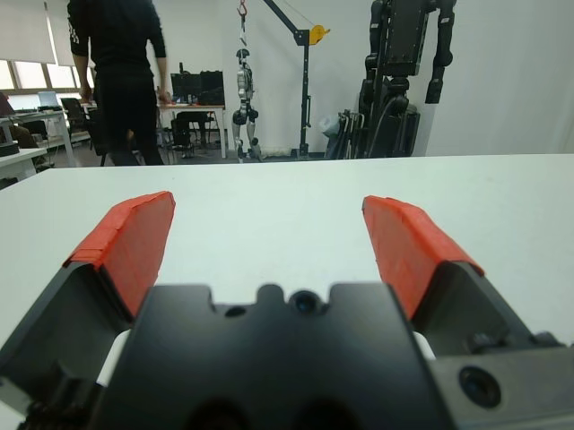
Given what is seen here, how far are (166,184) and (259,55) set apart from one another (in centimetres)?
267.6

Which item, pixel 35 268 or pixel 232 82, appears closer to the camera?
pixel 35 268

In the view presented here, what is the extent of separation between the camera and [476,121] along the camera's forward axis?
2.147m

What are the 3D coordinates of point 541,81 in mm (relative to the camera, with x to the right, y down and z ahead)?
(2026, -1079, 1928)

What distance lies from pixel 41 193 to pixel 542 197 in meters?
0.866

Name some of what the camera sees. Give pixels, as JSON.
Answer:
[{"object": "person", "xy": [121, 80]}]

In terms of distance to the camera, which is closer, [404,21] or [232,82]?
[404,21]

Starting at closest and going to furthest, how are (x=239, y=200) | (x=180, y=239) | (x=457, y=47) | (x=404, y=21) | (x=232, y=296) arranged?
(x=232, y=296)
(x=180, y=239)
(x=239, y=200)
(x=404, y=21)
(x=457, y=47)

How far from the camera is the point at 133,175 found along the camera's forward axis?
1.855ft

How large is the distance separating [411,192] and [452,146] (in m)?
2.265

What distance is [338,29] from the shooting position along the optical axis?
252.9 cm

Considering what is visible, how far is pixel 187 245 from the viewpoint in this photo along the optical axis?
320 millimetres

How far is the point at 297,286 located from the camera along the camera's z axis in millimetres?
258

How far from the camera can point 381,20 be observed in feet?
4.917

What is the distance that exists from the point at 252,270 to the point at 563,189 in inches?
24.53

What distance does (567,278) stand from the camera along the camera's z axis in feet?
0.871

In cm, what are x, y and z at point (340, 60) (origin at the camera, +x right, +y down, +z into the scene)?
(68.8, -161.3, 263.2)

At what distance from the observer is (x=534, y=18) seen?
5.847ft
